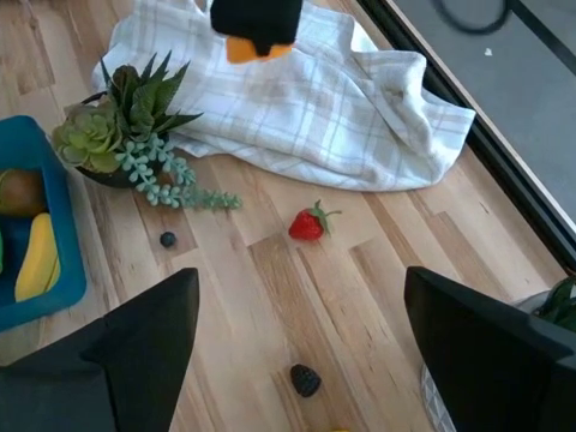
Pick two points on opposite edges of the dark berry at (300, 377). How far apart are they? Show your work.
Physical size: about 2.8 cm
Edge pixels: (291, 368), (316, 392)
Size in the image = sqrt((316 - 291)^2 + (392 - 368)^2) = 35 px
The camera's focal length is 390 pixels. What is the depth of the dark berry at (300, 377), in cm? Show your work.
Distance from the camera = focal length * physical size / size in the image = 390 * 2.8 / 35 = 31.2 cm
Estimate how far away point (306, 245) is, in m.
0.39
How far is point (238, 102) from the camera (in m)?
0.42
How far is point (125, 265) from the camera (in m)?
0.38
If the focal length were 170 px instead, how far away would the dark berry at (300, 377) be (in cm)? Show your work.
Distance from the camera = focal length * physical size / size in the image = 170 * 2.8 / 35 = 13.6 cm
